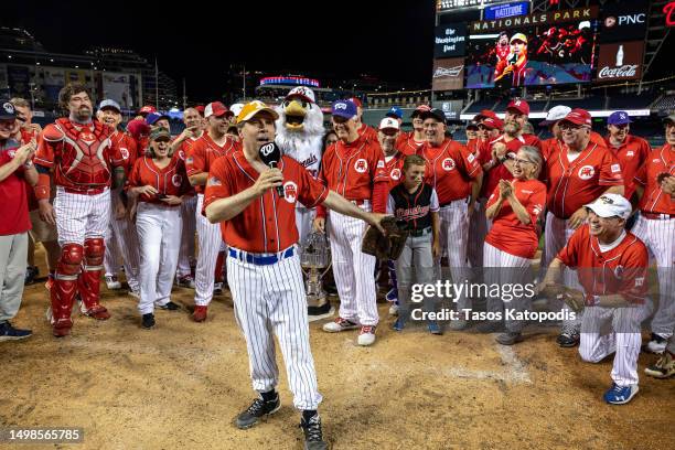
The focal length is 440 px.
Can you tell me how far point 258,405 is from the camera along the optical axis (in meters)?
2.89

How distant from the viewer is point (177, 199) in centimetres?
458

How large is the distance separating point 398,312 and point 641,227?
8.21ft

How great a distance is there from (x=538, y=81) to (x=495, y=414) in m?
22.7

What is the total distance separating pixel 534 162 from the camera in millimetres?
3990

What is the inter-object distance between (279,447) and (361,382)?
3.10 feet

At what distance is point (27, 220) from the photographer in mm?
3951

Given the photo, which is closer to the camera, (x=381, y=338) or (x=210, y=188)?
(x=210, y=188)

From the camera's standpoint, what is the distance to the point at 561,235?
4.46 meters

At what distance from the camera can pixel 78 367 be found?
3539 mm

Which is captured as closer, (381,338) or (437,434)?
(437,434)

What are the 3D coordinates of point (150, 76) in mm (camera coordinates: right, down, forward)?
(-27282, -21648, 64875)

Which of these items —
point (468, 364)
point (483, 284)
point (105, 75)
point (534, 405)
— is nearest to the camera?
point (534, 405)

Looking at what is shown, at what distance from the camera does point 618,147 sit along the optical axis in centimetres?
562

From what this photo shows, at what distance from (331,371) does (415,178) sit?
1.87 meters

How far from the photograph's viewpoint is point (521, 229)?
404cm

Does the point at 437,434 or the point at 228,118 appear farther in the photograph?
the point at 228,118

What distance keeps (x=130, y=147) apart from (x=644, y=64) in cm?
2297

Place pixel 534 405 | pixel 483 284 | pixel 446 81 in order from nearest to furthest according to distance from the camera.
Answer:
pixel 534 405
pixel 483 284
pixel 446 81

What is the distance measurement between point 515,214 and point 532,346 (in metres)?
1.23

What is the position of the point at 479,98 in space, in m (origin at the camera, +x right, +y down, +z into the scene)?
(9.37, -8.35, 29.39)

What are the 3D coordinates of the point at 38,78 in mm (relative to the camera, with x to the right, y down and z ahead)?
(-25680, -12533, 38125)

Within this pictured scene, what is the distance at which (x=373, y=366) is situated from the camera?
367cm
